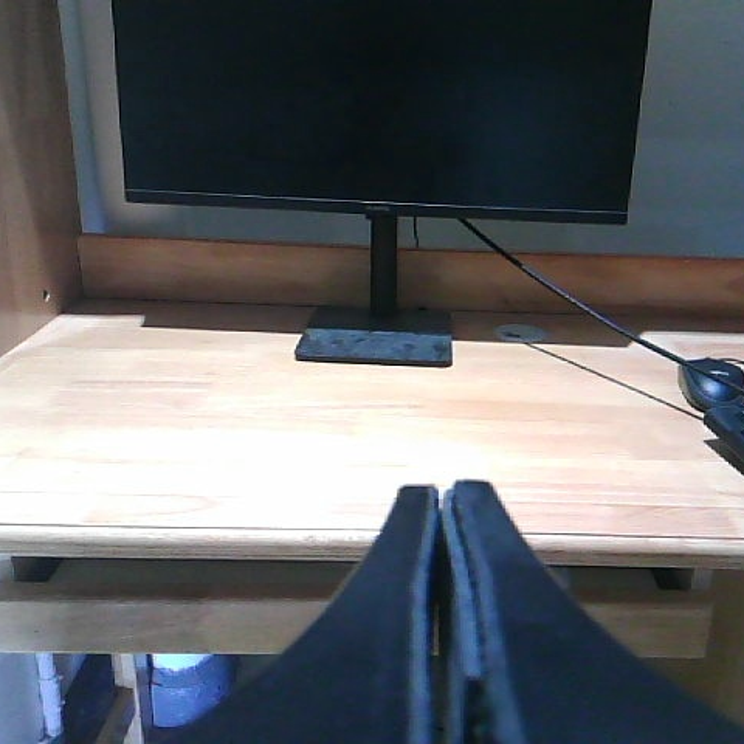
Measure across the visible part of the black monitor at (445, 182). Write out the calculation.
Real size ≈ 52.9 cm
Endpoints: (124, 182), (630, 182)
Apparent size = 630 - 124 = 506 px
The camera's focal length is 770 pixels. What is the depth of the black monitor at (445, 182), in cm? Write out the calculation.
Depth = focal length · real size / apparent size = 770 · 52.9 / 506 = 80.5 cm
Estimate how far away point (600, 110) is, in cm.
78.5
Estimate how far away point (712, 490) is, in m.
0.61
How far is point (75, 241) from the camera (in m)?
0.96
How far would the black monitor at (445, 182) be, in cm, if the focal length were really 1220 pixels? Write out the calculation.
Depth = focal length · real size / apparent size = 1220 · 52.9 / 506 = 127.5 cm
